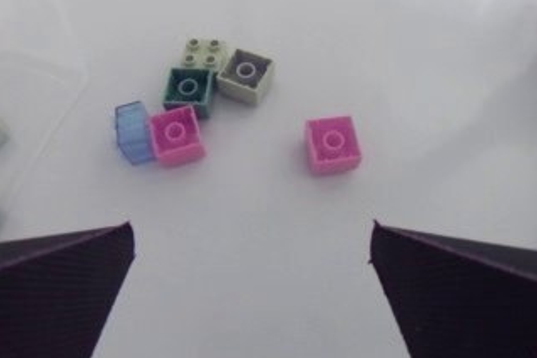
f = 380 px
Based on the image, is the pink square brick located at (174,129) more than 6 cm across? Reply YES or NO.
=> NO
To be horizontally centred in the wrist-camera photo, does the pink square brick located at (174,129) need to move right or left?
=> Right
